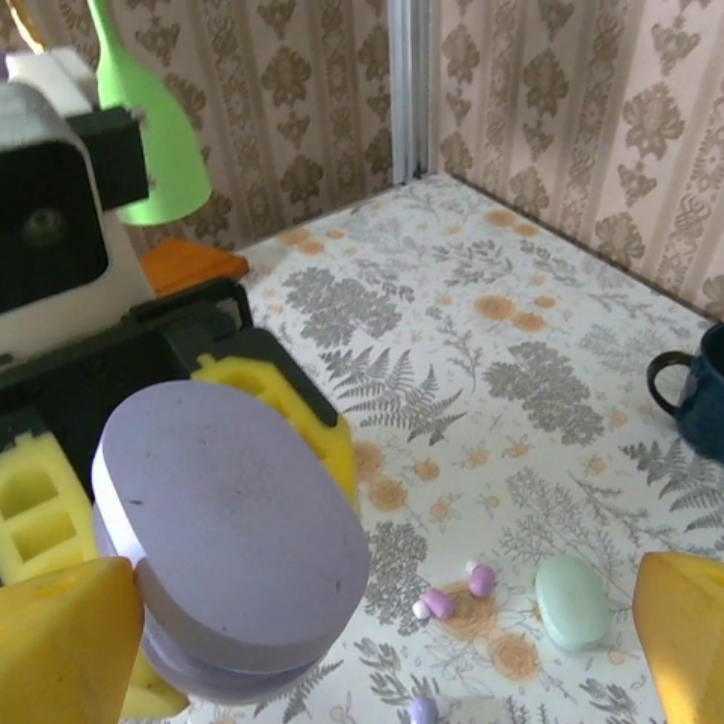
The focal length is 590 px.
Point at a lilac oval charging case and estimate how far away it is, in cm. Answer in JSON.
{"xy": [220, 528], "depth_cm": 9.7}
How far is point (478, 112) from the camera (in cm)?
76.9
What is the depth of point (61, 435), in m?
0.141
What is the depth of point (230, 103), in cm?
70.6
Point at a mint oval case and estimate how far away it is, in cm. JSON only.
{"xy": [575, 601], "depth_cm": 37.2}
